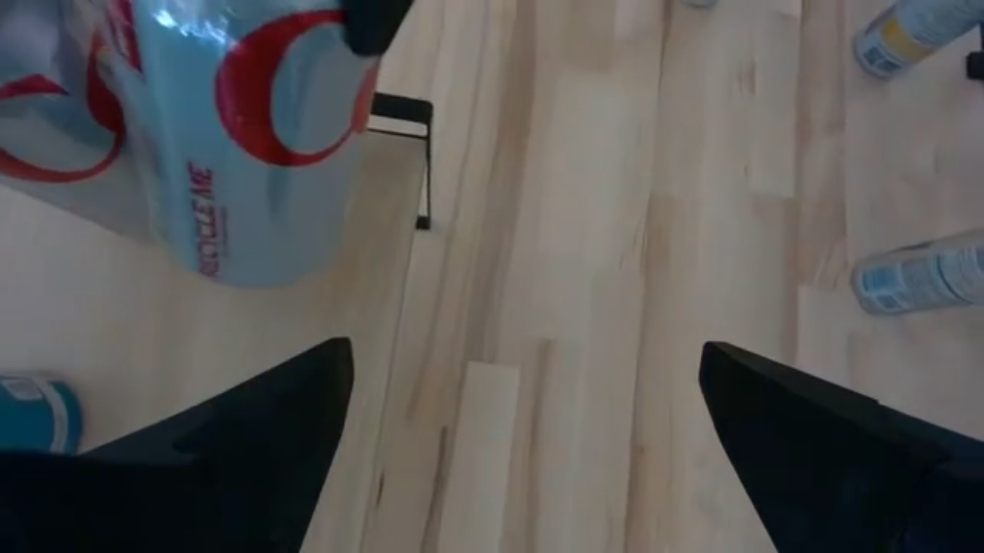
How much does the wrist need to advance for the fingertips to be even with the small blue can at (39,401)?
a: 3 centimetres
b: 6 centimetres
b
Euclidean distance, fingertips → the paler can at (248,85)?
a: 6 centimetres
b: 9 centimetres
c: 4 centimetres
d: 14 centimetres
b
Where does the small blue can at (39,401) sit, left or right, with respect to the gripper?
a: right
b: left
b
In the end effector frame, what up/down move lines me up with the small blue can at (39,401)?
a: up 5 centimetres
b: down 5 centimetres
b
